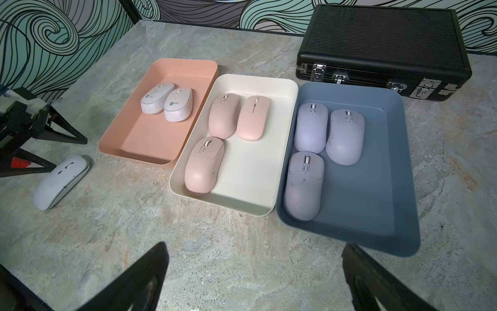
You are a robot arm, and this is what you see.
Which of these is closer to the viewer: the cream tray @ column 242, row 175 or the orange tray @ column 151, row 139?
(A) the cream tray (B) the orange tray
(A) the cream tray
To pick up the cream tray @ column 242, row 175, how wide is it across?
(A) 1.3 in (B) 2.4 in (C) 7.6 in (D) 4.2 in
(C) 7.6 in
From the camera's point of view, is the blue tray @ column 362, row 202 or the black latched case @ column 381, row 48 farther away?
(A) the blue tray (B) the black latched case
(B) the black latched case
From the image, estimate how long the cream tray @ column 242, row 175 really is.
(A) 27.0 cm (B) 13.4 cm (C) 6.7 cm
(A) 27.0 cm
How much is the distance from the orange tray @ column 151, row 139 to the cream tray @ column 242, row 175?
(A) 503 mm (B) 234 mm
(B) 234 mm
